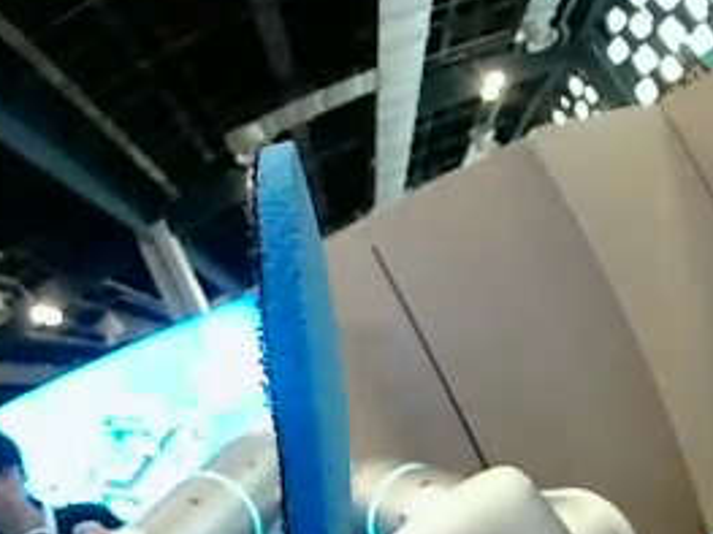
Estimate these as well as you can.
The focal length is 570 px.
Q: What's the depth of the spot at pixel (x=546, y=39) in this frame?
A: 555.7 cm
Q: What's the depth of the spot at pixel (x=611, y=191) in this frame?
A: 194.1 cm
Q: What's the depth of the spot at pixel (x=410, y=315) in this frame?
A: 200.3 cm
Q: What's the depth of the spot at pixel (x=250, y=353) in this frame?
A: 191.3 cm
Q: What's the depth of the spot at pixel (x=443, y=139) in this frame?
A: 641.3 cm
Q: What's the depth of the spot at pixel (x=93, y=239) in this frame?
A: 566.2 cm
